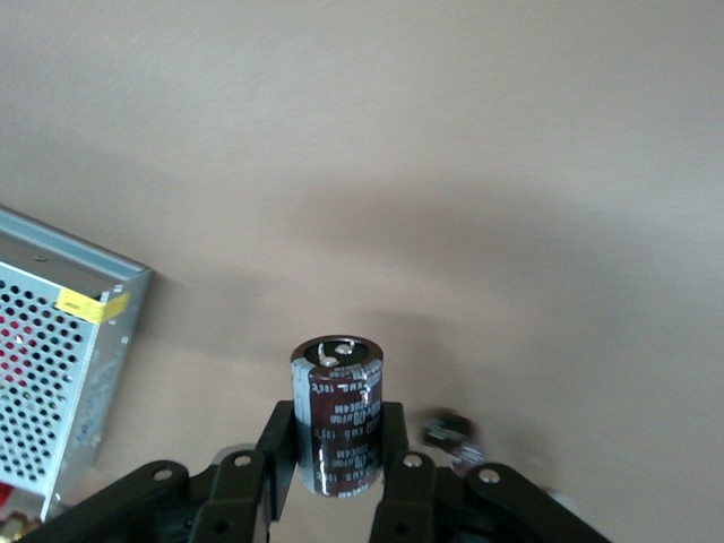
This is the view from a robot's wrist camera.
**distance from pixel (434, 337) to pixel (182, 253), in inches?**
5.2 in

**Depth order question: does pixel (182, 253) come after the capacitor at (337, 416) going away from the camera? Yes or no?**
yes

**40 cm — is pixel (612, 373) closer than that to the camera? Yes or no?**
yes

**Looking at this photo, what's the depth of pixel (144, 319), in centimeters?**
22.6 cm

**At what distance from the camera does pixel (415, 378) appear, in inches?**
9.0 in

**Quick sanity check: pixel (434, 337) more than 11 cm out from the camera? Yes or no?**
yes

